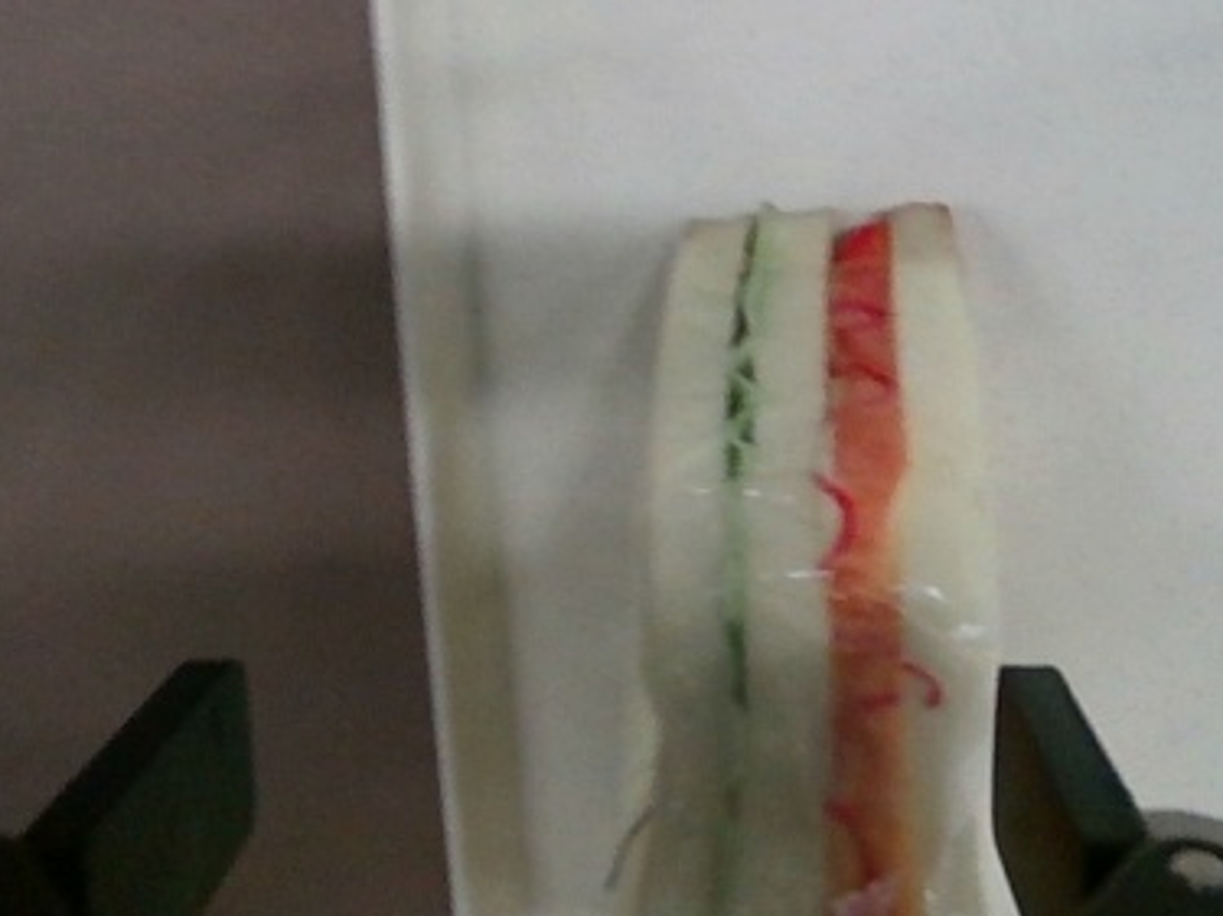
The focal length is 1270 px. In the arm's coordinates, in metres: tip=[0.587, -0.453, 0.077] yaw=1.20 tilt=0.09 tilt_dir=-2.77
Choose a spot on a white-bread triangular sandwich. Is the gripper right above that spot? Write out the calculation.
White-bread triangular sandwich: at (820, 591)
Going straight down, the gripper lands at: (635, 673)
Offset right in the picture ≈ 0.024 m
Offset up in the picture ≈ 0.013 m
Picture right, in the arm's axes = (cos(yaw), sin(yaw)) = (cos(1.20), sin(1.20)) = (0.362, 0.932)
Picture up, in the arm's axes = (-sin(yaw), cos(yaw)) = (-0.932, 0.362)
Move = offset right × picture right + offset up × picture up = 0.024 × (0.362, 0.932) + 0.013 × (-0.932, 0.362) = (-0.003, 0.027) m
Target = tip + move = (0.587, -0.453) + (-0.003, 0.027) = (0.584, -0.426) m
Distance to move = √((-0.003)² + 0.027²) = 0.027 m
Lined up (within 0.02 m)? 0.027 ≥ 0.02, so no
